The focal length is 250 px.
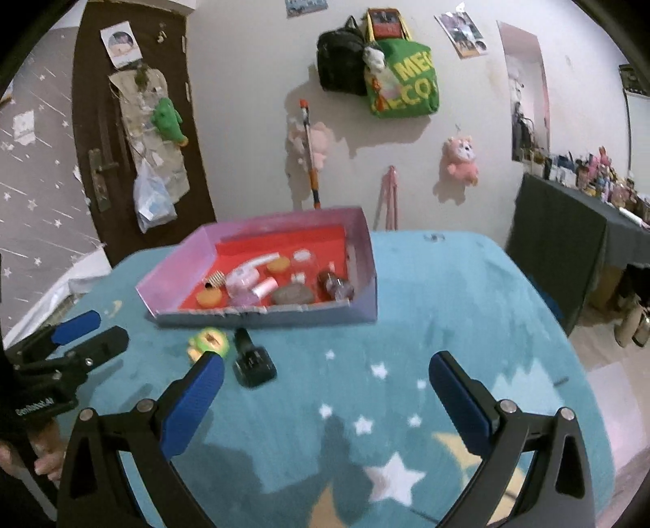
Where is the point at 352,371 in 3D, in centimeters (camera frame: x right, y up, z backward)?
(2.5, -8.5, -22.4)

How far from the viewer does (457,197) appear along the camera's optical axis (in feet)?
3.730

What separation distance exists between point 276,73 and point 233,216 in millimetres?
883

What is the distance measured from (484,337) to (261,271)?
0.340 m

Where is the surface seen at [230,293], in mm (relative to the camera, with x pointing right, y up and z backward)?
(-140, -17, -350)

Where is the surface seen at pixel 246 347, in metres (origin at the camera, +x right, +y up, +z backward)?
(-0.082, -0.069, -0.243)

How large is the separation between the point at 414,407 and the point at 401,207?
1209 millimetres

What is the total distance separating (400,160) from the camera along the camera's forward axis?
3.586 feet

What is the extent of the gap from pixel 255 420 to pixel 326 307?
0.428 feet

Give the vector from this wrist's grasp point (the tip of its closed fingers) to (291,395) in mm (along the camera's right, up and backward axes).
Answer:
(-32, -67, -79)

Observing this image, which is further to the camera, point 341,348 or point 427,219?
point 427,219

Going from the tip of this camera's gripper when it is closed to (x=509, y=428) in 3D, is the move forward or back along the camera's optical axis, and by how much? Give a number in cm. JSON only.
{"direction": "back", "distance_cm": 8.0}

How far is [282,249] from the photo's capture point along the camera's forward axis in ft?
1.477

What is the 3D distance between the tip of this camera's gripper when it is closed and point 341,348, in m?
0.126

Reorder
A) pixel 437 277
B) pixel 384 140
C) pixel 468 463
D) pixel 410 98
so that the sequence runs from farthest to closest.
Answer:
1. pixel 384 140
2. pixel 410 98
3. pixel 437 277
4. pixel 468 463

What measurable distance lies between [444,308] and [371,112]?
0.992 metres

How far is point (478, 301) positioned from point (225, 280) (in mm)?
352

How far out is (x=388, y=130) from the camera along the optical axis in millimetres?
1016

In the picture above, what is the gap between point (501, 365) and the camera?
191 mm

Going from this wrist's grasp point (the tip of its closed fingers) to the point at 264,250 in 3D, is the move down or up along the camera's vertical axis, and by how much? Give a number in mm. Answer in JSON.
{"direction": "up", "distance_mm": 95}

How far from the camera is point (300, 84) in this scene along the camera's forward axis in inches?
37.00

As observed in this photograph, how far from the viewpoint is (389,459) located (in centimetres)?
14.6

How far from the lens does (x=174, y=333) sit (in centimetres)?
29.3

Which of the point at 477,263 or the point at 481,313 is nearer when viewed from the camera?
the point at 481,313

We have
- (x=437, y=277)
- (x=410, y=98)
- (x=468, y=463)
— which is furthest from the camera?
(x=410, y=98)

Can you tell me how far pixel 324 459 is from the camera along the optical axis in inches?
6.07

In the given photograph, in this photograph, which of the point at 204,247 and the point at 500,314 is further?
the point at 204,247
